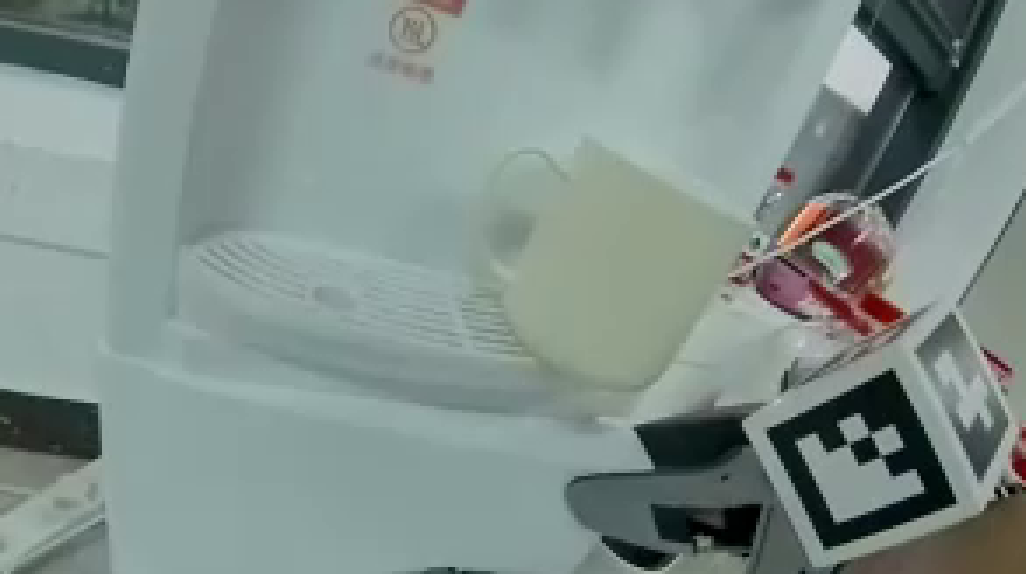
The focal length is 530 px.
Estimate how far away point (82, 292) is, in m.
0.46
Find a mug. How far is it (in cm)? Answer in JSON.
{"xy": [621, 260], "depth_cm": 19.7}
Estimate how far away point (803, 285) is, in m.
0.89
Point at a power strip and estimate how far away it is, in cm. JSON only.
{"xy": [61, 512], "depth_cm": 45.9}
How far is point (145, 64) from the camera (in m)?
0.15
